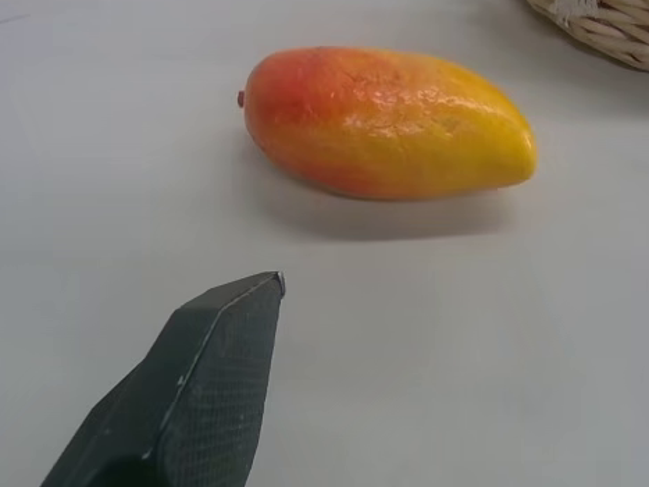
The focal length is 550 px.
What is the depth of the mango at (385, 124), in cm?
20.5
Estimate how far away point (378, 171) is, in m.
0.196
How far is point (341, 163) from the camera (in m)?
0.196
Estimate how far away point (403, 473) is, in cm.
15.9
